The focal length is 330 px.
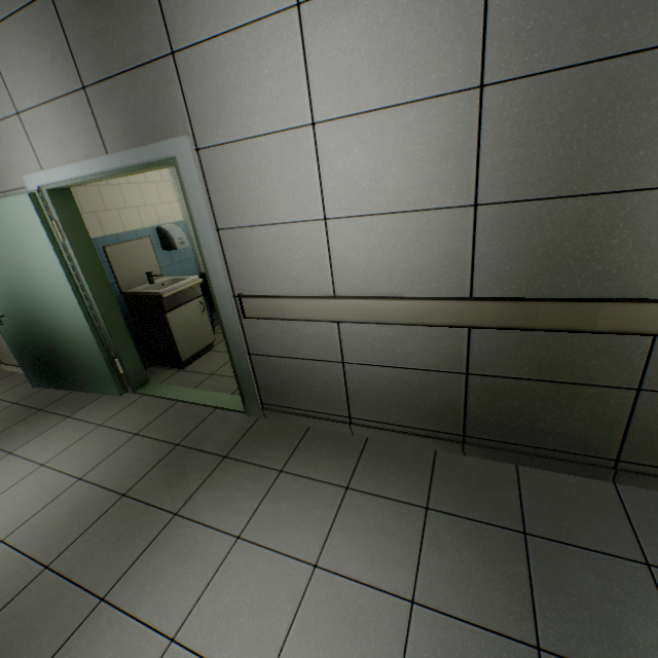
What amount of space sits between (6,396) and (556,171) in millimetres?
5633

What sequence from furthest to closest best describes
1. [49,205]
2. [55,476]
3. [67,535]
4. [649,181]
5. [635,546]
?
[49,205] > [55,476] > [67,535] > [635,546] > [649,181]

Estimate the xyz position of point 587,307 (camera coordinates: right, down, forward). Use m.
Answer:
(1.25, -0.10, 1.59)

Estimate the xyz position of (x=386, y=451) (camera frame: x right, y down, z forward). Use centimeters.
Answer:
(41, 89, 238)

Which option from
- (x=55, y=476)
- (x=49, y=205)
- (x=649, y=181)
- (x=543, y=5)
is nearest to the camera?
(x=543, y=5)

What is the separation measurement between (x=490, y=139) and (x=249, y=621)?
2.49 m

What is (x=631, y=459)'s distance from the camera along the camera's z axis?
186cm

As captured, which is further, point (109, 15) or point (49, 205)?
point (49, 205)

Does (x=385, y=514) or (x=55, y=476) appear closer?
(x=385, y=514)

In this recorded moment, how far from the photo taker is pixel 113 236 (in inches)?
144

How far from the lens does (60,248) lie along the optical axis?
2.94 metres

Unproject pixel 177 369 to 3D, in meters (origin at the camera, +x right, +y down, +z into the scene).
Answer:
(-1.83, 0.49, 3.98)

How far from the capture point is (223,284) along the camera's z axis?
2418 millimetres

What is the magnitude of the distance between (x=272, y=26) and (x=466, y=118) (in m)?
1.06

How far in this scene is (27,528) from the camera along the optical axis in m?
2.17

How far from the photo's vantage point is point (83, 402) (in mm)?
3555

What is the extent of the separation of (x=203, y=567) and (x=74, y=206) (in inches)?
122

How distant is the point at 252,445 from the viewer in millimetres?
2611

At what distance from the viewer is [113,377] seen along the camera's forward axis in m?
3.43

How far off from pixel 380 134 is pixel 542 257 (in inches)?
39.6

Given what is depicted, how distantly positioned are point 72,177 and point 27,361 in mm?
2465

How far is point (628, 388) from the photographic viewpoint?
171 cm
